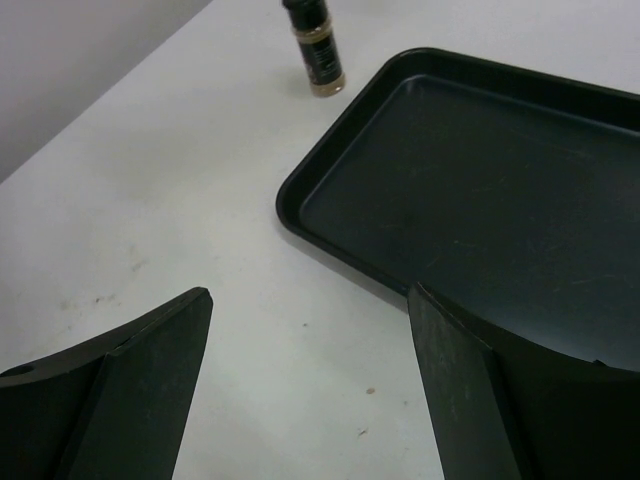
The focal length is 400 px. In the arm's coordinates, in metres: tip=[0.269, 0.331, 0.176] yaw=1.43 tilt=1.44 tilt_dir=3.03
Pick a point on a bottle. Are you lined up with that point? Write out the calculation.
Bottle: pixel (310, 15)
Spot straight below the gripper: (369, 385)
Error right in the picture ~ -0.015 m
Error up in the picture ~ 0.300 m
Picture right, in the arm's axes = (cos(yaw), sin(yaw)) = (cos(1.43), sin(1.43)) = (0.140, 0.990)
Picture up, in the arm's axes = (-sin(yaw), cos(yaw)) = (-0.990, 0.140)
Move = error right * picture right + error up * picture up = -0.015 * (0.140, 0.990) + 0.300 * (-0.990, 0.140) = (-0.299, 0.027) m
New position = tip + move = (0.269, 0.331) + (-0.299, 0.027) = (-0.030, 0.358) m
Length of the move = sqrt((-0.299)**2 + 0.027**2) = 0.300 m
Lined up (within 0.02 m)? 0.300 >= 0.02, so no
